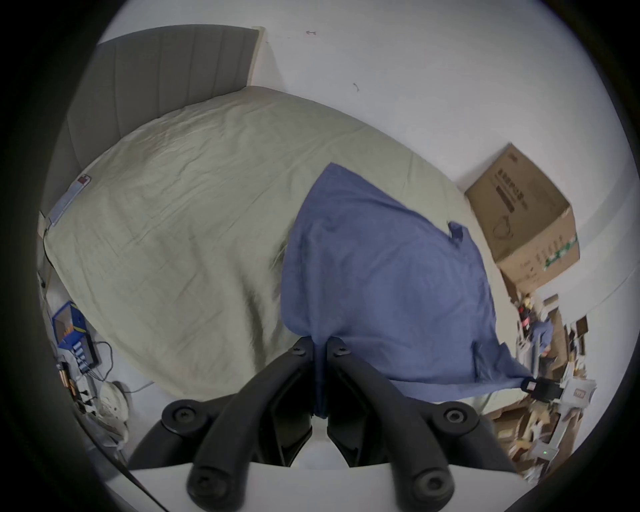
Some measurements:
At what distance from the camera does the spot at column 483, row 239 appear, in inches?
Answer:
27.2 inches
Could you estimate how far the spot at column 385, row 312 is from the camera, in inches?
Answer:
11.0 inches
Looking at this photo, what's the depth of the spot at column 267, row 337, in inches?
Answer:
8.3 inches
